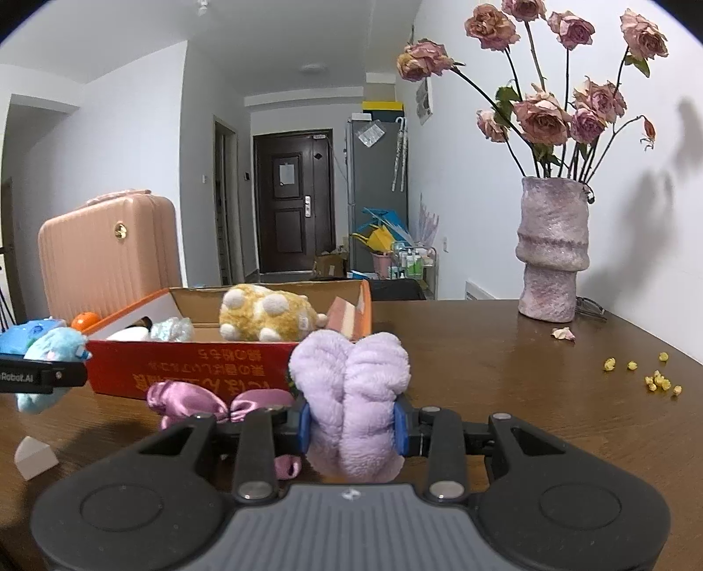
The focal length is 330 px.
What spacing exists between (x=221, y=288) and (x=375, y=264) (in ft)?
7.929

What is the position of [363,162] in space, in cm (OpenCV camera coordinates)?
(9.8, -142.6, 278.0)

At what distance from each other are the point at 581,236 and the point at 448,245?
1388 millimetres

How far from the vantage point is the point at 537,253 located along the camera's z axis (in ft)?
1.513

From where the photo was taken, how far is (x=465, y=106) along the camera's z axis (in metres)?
1.241

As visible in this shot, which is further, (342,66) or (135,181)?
(342,66)

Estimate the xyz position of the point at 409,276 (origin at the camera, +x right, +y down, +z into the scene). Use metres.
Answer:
(0.343, -0.248, 1.952)

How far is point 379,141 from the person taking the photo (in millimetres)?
2713

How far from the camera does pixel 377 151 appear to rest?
9.013ft

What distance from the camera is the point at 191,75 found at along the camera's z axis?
7.072 ft

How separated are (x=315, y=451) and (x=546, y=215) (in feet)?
1.639

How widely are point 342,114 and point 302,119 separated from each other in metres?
0.584

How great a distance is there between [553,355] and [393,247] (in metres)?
2.049

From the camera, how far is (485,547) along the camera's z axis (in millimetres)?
39

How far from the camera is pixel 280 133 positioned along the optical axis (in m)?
4.177

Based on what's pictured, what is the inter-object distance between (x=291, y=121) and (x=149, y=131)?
2.462 m

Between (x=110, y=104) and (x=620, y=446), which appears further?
(x=110, y=104)

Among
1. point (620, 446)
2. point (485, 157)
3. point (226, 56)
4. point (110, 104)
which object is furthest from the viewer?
point (226, 56)

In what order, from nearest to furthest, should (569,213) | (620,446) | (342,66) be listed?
(620,446) < (569,213) < (342,66)

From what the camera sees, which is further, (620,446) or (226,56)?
(226,56)

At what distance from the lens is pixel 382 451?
0.365 feet

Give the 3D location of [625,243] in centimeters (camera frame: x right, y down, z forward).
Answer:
(55.0, -14.9, 47.4)

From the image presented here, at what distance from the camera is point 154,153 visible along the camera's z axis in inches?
87.66
